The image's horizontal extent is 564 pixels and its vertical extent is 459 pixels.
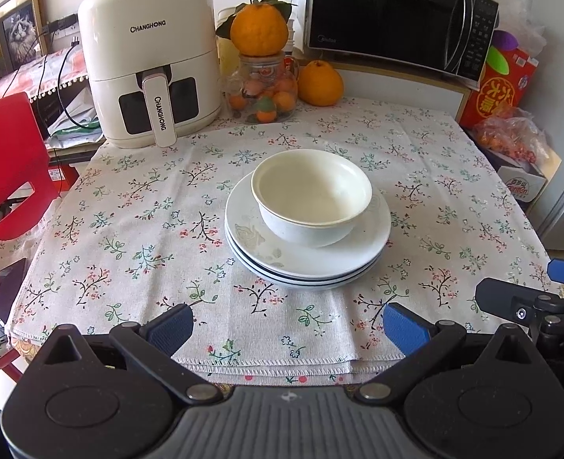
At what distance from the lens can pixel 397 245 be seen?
34.1 centimetres

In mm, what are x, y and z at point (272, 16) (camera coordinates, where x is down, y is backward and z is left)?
(-346, -387, 17)

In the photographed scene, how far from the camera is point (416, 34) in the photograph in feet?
1.673

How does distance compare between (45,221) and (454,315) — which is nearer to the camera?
(454,315)

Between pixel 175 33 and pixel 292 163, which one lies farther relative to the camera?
pixel 175 33

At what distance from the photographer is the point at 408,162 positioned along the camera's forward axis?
0.468m

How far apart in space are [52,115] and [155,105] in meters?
0.680

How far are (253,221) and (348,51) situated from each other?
1.589 feet

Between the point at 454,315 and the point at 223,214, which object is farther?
the point at 223,214

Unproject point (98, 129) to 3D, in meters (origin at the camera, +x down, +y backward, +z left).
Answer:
(-0.292, -0.693, 0.532)

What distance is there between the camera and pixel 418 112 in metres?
0.642

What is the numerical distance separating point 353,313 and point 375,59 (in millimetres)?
675

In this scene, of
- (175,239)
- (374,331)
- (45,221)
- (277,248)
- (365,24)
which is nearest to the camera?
(374,331)

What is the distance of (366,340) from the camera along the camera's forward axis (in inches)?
10.13

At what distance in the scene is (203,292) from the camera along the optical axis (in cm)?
29.0

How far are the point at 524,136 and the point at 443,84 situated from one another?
33.0 cm

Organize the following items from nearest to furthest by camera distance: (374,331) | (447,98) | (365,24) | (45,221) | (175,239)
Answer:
(374,331) < (175,239) < (45,221) < (365,24) < (447,98)

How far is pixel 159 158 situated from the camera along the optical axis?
0.443m

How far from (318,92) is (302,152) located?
1.035ft

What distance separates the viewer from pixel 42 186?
0.424 metres

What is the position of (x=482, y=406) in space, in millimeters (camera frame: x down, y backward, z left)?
(40, -46, -45)

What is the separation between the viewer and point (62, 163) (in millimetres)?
769

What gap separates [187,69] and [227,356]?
1.369ft
